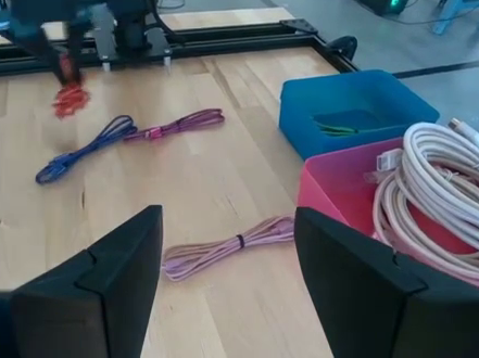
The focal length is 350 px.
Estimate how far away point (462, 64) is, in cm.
257.7
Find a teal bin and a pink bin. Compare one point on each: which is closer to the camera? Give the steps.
Teal bin: at (347, 110), depth ≈ 57.1 cm
Pink bin: at (339, 189), depth ≈ 43.0 cm
Comparison: 43.0 < 57.1
Closer: pink bin
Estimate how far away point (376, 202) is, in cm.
38.3
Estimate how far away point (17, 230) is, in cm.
37.3
